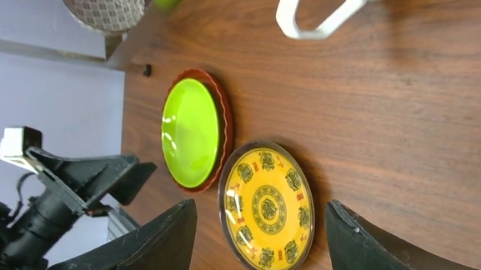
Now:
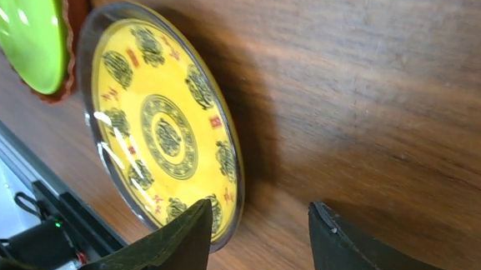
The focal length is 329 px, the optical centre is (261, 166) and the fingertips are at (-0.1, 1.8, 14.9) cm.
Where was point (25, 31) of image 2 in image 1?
[184, 154]
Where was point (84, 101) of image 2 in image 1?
[220, 187]
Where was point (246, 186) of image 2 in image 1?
[314, 231]
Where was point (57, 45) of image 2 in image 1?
[212, 160]
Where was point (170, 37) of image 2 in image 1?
[281, 156]
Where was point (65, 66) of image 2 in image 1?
[213, 170]
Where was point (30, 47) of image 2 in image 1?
[187, 162]
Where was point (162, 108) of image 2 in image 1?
[268, 192]
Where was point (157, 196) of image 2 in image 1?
[253, 248]
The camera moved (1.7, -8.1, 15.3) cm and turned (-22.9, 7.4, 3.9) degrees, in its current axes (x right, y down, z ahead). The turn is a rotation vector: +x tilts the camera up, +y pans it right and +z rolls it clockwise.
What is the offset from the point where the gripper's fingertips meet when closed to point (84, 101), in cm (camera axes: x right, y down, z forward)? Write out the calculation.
In image 1: (220, 187)
Lens distortion: small
Without the rotation = (220, 187) rotated by (22.9, -7.4, -3.9) degrees = (169, 54)
Disparity in x = 169 - 84 = 85 px
Pixels from centre = 169 - 261 = -92 px
Depth = (focal length * move right - pixels from centre * move ahead) / disparity = (329 * 1.7 - (-92) * 15.3) / 85 = (559.3 - (-1407.6)) / 85 = 1966.9 / 85 = 23.1 cm
Right of the camera ~ -12.5 cm
Down from the camera ~ -4.7 cm
From the fingertips = (right, down, depth) - fingertips = (-12.5, -4.7, 23.1) - (-0.1, 1.8, 14.9) = (-12.4, -6.5, 8.2) cm
Between the fingers? no
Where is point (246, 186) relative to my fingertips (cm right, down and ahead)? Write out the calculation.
In image 1: (314, 231)
Lens distortion: small
Without the rotation = (314, 231) rotated by (22.9, -7.4, -3.9) degrees = (270, 95)
Disparity in y = 95 - 186 = -91 px
Pixels from centre = 95 - 166 = -71 px
Depth = (focal length * move down - pixels from centre * move ahead) / disparity = (329 * (-8.1) - (-71) * 15.3) / (-91) = (-2664.9 - (-1086.3)) / (-91) = -1578.6 / (-91) = 17.3 cm
Right of the camera = (x - centre x) * depth / focal length = (246 - 261) * 17.3 / 329 = -0.8 cm
Down from the camera = (y - centre y) * depth / focal length = (186 - 166) * 17.3 / 329 = 1.1 cm
From the fingertips = (right, down, depth) - fingertips = (-0.8, 1.1, 17.3) - (-0.1, 1.8, 14.9) = (-0.7, -0.7, 2.4) cm
Between the fingers? no
